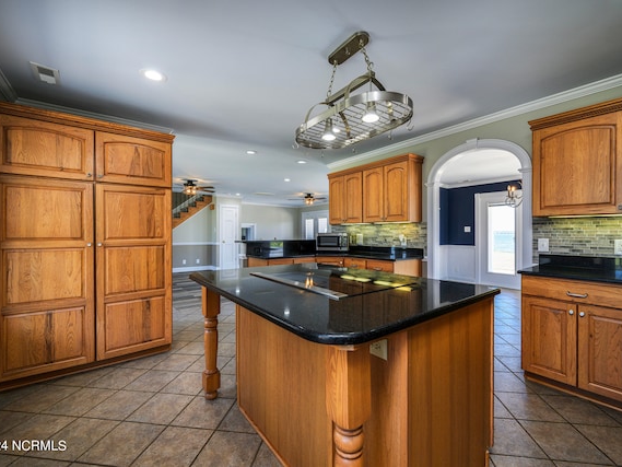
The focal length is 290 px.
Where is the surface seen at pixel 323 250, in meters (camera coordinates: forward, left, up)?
(4.95, -0.21, -0.30)

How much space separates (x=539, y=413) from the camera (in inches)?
73.6

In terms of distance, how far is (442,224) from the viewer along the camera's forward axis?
23.2 feet

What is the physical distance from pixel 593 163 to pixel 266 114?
2.85 m

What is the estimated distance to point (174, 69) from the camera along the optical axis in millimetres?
2213

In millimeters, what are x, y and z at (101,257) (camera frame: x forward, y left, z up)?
(2573, 1820, -209)

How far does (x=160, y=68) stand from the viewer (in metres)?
2.19

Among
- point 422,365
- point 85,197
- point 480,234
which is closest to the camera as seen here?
point 422,365

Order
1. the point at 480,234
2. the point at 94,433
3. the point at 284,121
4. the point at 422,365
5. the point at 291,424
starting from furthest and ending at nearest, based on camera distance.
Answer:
the point at 480,234 > the point at 284,121 > the point at 94,433 > the point at 291,424 > the point at 422,365

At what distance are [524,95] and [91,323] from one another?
4.31 m

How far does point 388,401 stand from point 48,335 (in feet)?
8.86

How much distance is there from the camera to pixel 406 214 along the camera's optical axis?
3.71 meters

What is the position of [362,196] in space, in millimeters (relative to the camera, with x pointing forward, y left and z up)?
(4317, -772, 555)

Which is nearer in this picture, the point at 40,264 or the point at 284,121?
the point at 40,264

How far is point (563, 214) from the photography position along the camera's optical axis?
90.5 inches

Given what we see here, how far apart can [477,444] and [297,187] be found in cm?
719

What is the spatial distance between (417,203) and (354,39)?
7.79 ft

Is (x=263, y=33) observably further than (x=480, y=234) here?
No

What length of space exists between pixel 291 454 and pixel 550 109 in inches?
135

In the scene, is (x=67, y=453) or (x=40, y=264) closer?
(x=67, y=453)

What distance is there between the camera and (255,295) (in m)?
1.38

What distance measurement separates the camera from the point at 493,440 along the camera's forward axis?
5.27 feet

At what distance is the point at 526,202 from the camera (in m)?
2.75
